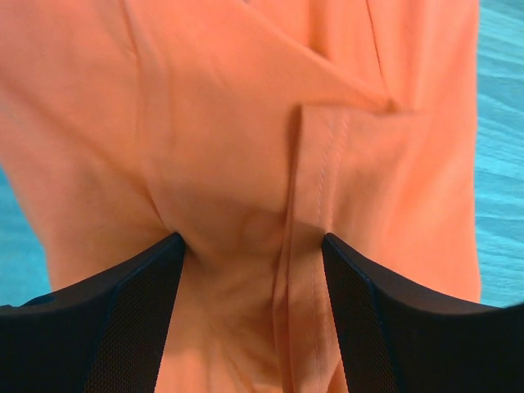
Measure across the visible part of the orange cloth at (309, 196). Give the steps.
Physical size ≈ 22.5 cm
Opposite edges: (18, 196), (473, 196)
Apparent size = 473 − 18 = 455 px
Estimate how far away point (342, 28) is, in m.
0.144
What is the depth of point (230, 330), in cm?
15.7
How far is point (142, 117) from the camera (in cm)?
13.6
